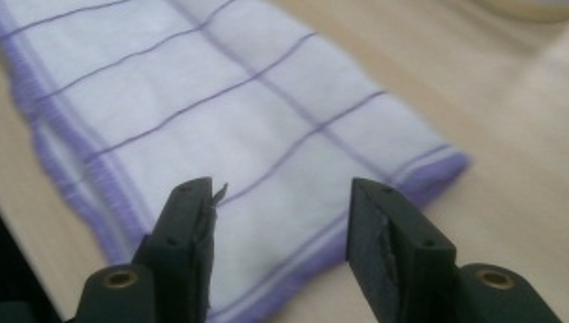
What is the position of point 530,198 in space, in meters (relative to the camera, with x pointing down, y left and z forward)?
(0.016, -0.102, 0.179)

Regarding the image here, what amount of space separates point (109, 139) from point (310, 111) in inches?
3.68

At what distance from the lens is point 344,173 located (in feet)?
0.585

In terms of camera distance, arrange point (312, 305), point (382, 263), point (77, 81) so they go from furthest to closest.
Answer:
point (77, 81) → point (312, 305) → point (382, 263)

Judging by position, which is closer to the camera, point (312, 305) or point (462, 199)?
point (312, 305)

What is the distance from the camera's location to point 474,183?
181mm

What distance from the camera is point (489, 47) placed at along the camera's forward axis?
0.226 metres

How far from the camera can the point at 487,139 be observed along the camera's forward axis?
0.636 ft

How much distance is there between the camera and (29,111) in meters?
0.184

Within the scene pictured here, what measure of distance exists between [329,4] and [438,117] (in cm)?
9.0

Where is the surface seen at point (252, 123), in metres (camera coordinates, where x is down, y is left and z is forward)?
(-0.018, 0.015, 0.189)

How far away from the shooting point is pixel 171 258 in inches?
2.65

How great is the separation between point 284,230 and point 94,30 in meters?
0.151

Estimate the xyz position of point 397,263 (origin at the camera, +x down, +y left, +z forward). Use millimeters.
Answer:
(20, -21, 79)

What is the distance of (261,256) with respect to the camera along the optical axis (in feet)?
0.511

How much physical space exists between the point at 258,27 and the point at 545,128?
147mm

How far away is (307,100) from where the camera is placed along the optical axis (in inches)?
7.80

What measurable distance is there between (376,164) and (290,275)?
0.207 feet

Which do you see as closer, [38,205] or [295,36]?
[38,205]

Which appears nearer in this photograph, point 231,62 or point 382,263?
point 382,263

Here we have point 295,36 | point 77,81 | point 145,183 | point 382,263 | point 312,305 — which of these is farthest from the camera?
point 295,36

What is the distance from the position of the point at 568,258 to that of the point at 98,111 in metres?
0.207

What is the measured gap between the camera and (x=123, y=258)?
0.151 m
